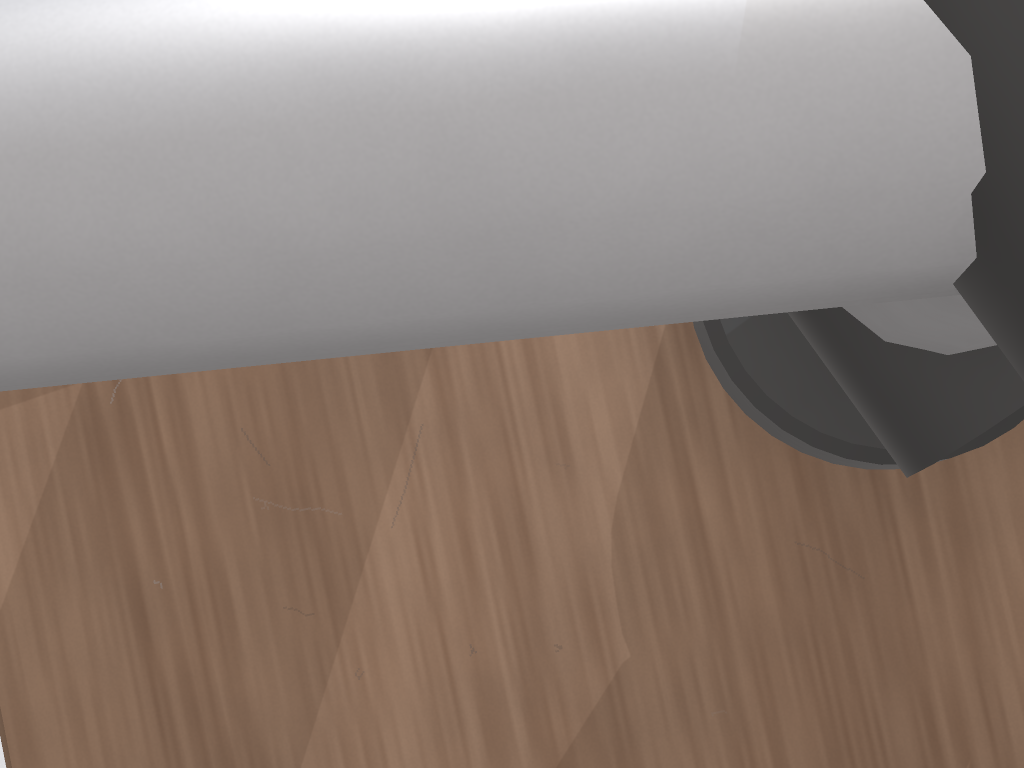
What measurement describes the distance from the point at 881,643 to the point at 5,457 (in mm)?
249

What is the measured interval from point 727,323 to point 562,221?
0.372 meters

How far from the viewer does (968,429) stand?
57.5 centimetres

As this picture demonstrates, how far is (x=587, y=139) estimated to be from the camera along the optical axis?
29.6cm

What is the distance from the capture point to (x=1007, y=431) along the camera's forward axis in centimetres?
67.0

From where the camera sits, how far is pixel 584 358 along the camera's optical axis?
703 mm

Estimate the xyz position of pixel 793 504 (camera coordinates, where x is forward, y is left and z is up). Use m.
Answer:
(0.700, -0.078, -0.034)

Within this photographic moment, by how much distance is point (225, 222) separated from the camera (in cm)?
30.3

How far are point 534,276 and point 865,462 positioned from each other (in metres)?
0.376

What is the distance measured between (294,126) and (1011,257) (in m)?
0.086

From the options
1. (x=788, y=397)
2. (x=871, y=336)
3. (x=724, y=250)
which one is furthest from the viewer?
(x=788, y=397)

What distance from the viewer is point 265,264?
306 mm

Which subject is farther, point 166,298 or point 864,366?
point 864,366

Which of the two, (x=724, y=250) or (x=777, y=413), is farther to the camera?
(x=777, y=413)

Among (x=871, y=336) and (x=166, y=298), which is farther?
(x=871, y=336)

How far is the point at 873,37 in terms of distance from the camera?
0.290 m

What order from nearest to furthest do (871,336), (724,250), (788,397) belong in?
(724,250) → (871,336) → (788,397)

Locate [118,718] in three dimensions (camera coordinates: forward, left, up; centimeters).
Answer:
(69.5, 10.9, -9.3)

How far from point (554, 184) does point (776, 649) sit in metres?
0.415

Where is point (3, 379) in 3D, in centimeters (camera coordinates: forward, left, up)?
(32.8, 6.7, 0.1)

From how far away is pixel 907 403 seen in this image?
58.4 cm

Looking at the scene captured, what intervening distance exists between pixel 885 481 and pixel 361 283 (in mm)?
412

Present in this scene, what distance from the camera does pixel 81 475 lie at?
700 millimetres
